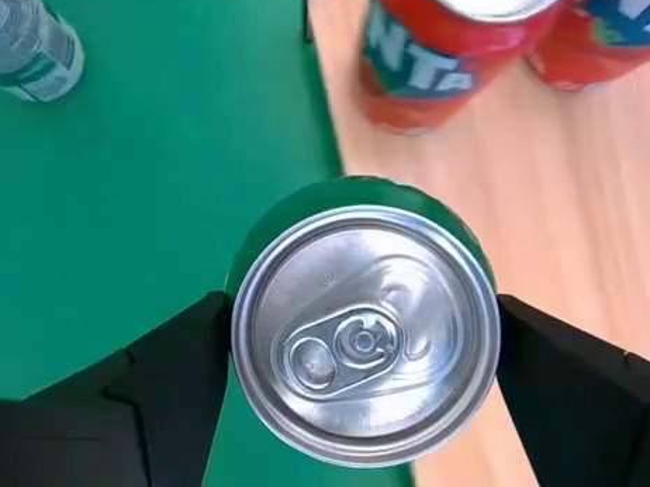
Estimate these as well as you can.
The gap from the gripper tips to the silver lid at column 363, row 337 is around 1.3 centimetres.
